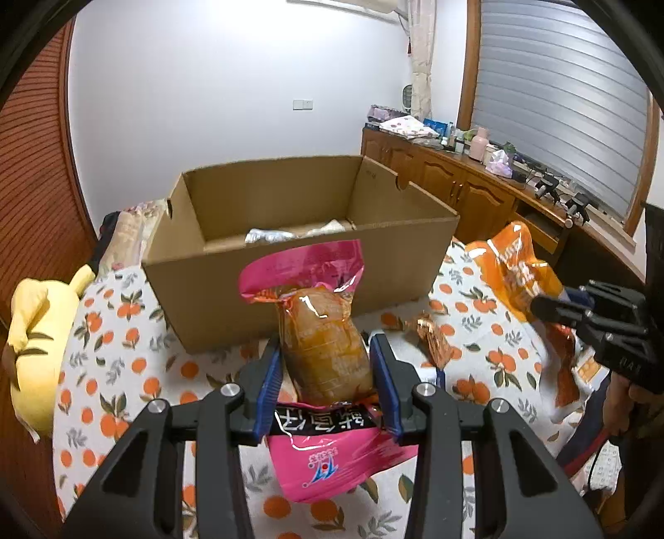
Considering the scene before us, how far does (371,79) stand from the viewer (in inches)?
69.41

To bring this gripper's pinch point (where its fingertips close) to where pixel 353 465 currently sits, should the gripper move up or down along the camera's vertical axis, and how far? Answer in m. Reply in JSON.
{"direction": "down", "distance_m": 0.041}

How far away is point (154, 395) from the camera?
18.7cm

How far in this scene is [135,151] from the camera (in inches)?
53.01

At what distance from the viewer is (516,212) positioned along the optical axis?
41.26 inches

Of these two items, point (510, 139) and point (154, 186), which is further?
point (154, 186)

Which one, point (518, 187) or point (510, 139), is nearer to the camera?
point (518, 187)

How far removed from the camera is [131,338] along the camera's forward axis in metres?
0.230

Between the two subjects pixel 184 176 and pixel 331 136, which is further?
pixel 331 136

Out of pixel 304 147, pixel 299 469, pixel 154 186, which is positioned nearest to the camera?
pixel 299 469

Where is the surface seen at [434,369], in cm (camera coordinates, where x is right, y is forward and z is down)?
(10.8, 23.6, 9.7)

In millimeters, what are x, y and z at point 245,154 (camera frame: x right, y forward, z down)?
(-681, 1816, -974)

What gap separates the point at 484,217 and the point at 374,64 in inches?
65.93

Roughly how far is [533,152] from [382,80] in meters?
1.458

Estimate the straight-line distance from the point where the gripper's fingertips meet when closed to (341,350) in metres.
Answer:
0.037

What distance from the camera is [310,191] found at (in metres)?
0.414

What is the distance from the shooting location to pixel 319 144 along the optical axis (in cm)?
202.3

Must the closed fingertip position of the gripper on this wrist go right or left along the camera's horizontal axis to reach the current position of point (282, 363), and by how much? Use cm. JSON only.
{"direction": "left", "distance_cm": 2.0}

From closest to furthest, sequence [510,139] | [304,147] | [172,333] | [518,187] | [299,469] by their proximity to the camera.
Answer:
[299,469]
[172,333]
[518,187]
[510,139]
[304,147]

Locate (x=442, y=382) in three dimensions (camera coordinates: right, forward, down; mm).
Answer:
(114, 226, 108)

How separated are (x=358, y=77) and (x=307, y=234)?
2.116 meters

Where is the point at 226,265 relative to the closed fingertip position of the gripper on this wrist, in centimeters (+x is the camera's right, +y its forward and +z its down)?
(-7.7, 4.7, -4.2)

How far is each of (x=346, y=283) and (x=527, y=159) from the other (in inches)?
72.32

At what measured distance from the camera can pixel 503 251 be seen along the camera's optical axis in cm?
16.7

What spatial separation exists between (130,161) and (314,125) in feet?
5.072

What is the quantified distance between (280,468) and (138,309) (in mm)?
302

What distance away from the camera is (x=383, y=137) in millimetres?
1854
